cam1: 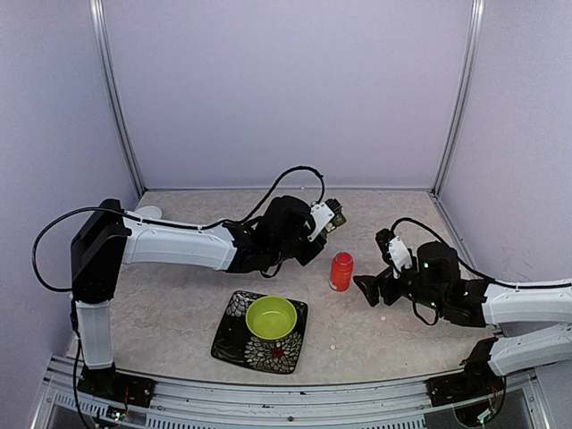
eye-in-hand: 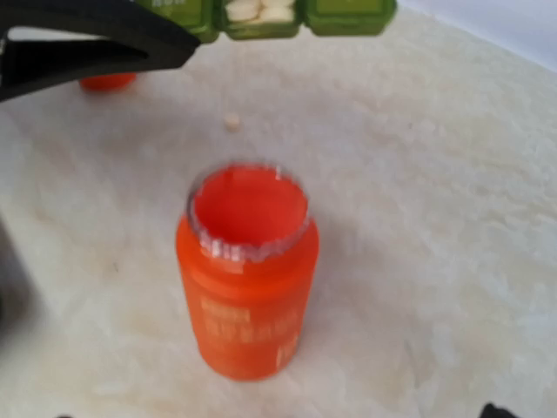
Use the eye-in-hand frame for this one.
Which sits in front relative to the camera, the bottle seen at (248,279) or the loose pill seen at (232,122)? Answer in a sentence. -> Looking at the bottle seen at (248,279) and the loose pill seen at (232,122), the camera sits closer to the bottle.
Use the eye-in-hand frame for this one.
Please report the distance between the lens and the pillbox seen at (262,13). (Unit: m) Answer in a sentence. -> The pillbox seen at (262,13) lies at roughly 0.141 m from the camera.
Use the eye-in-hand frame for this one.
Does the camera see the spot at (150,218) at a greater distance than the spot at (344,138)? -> Nope
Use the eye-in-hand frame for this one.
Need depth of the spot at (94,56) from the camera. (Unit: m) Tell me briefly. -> The camera depth at the spot at (94,56) is 0.136 m.
